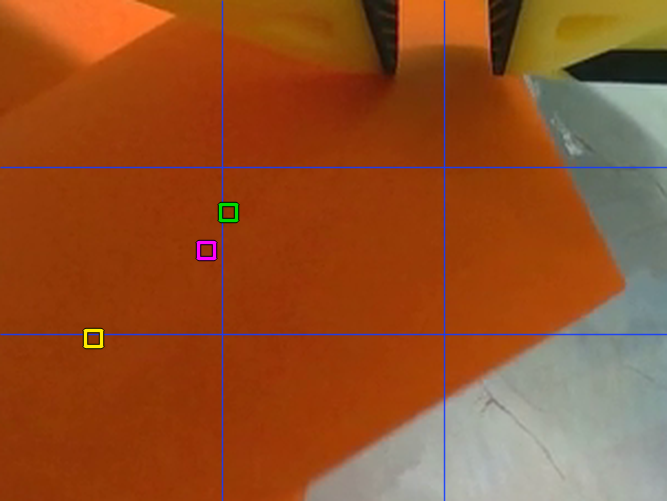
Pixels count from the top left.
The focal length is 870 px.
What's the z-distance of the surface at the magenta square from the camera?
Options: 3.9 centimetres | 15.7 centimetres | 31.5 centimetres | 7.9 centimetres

7.9 centimetres

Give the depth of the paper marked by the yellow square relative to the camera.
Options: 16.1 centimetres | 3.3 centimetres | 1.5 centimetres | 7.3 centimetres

7.3 centimetres

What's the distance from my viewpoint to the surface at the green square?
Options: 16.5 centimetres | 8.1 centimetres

8.1 centimetres

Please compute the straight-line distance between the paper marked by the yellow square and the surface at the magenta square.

1.2 centimetres.

